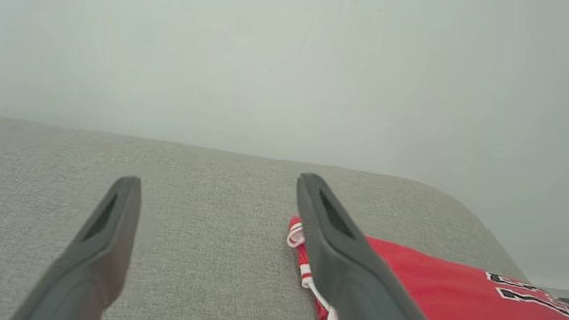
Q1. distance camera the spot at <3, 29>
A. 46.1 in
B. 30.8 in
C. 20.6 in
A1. C. 20.6 in

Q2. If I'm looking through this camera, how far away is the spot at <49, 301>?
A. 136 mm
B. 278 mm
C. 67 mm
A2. C. 67 mm

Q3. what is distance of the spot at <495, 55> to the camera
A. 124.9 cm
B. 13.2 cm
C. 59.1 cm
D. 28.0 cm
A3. C. 59.1 cm

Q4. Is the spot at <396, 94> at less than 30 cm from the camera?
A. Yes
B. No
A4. B. No

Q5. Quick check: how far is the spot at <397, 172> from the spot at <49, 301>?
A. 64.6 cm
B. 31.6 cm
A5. A. 64.6 cm

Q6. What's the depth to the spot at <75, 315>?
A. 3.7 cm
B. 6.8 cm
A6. B. 6.8 cm

